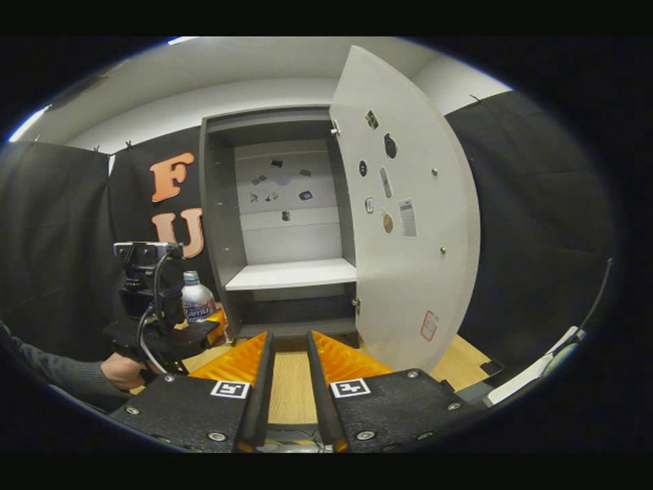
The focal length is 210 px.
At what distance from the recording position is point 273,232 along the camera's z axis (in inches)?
33.67

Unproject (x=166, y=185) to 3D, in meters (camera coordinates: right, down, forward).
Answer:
(-0.772, -0.373, 0.754)

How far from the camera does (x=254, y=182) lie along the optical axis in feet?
2.614

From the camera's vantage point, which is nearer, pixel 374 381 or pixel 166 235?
pixel 374 381

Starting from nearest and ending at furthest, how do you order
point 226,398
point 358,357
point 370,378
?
1. point 226,398
2. point 370,378
3. point 358,357

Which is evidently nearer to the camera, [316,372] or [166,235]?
[316,372]

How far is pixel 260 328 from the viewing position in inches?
24.10

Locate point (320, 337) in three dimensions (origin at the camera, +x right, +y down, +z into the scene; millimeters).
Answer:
(-2, 74, 132)

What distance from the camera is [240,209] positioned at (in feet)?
2.620

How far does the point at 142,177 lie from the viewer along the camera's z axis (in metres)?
0.654

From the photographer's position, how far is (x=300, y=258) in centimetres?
90.2

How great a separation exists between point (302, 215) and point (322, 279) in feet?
1.274

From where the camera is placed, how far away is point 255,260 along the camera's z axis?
2.790 feet

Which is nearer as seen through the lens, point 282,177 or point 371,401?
point 371,401

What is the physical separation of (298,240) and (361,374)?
82.4 centimetres

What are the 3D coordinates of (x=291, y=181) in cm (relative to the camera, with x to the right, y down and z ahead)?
(-13.9, -31.2, 83.8)

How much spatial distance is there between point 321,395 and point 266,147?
0.932m

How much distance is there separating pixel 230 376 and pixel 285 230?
82.0 cm

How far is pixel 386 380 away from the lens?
0.067 m

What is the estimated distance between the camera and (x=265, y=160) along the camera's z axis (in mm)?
789

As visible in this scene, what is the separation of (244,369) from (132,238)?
1125 millimetres

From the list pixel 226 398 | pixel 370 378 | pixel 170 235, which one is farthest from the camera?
pixel 170 235

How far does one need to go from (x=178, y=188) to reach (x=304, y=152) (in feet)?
2.151
